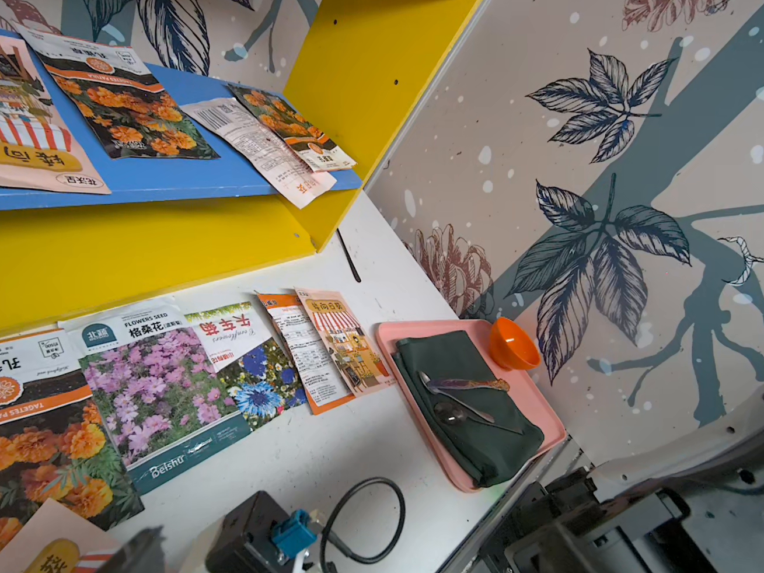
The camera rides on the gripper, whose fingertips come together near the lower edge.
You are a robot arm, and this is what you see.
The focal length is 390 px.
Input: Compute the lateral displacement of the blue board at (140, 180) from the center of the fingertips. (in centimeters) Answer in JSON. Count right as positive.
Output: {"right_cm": -17.6}
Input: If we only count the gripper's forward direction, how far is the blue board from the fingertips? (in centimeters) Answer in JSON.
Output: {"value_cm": 27.8}
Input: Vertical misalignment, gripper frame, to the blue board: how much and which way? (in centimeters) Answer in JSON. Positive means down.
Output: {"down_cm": -3.7}
